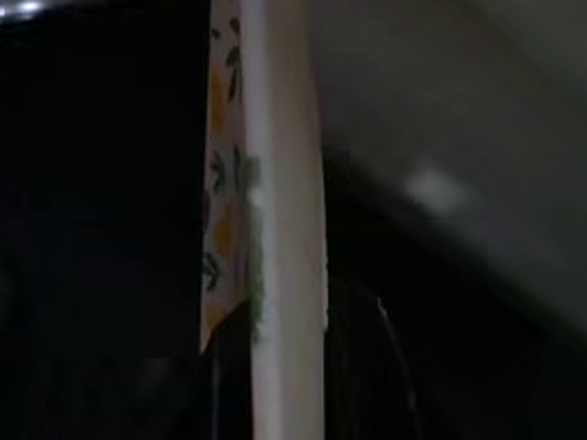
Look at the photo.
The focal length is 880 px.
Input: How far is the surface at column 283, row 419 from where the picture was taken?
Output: ~7.3 centimeters
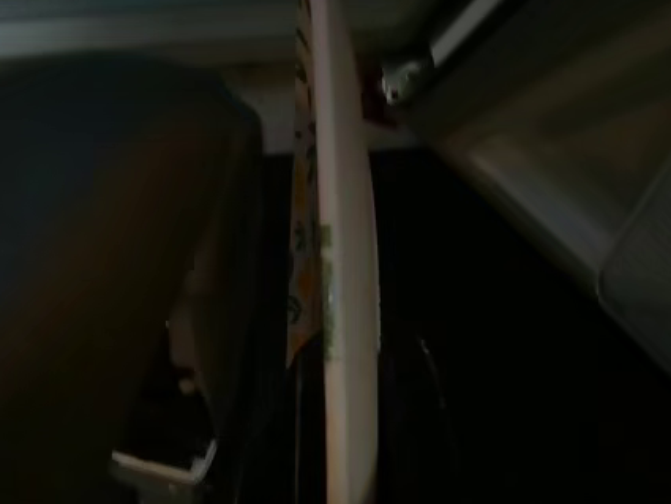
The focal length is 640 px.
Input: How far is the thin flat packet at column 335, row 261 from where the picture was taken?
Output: ~7.7 centimeters
